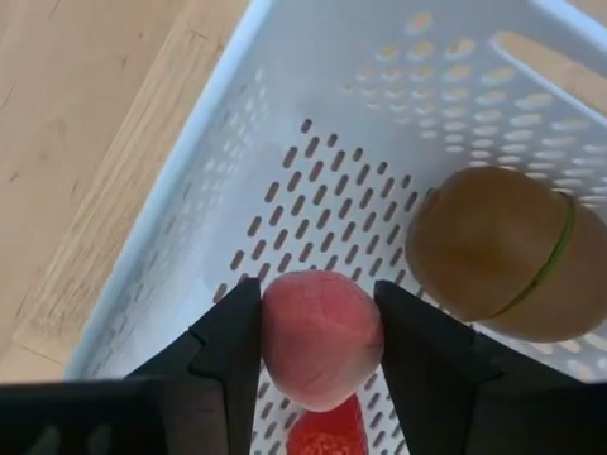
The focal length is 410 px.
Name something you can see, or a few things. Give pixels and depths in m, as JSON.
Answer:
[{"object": "pink ball", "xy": [320, 338], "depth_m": 0.089}]

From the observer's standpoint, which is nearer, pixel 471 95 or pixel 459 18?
pixel 459 18

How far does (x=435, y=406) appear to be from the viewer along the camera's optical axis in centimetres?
7.2

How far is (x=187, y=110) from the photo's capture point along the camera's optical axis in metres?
0.148

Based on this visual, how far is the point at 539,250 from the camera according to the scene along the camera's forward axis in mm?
122

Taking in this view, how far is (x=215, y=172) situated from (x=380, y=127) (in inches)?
2.46

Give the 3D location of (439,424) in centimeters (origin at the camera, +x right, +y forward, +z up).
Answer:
(2.3, 7.1, -3.4)

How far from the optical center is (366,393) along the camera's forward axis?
170 mm

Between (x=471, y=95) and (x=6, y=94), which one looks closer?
(x=471, y=95)

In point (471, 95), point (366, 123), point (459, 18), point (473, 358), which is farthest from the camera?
point (366, 123)

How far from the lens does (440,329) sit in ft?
0.251

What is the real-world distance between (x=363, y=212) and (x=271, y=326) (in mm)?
77

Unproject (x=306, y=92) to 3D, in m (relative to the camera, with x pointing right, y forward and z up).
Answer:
(0.001, 0.148, 0.048)

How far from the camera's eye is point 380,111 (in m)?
0.148

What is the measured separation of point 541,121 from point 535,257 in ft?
0.132

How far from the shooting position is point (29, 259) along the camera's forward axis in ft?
0.486

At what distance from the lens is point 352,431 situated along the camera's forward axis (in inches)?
5.91

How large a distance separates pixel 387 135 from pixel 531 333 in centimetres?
8.2
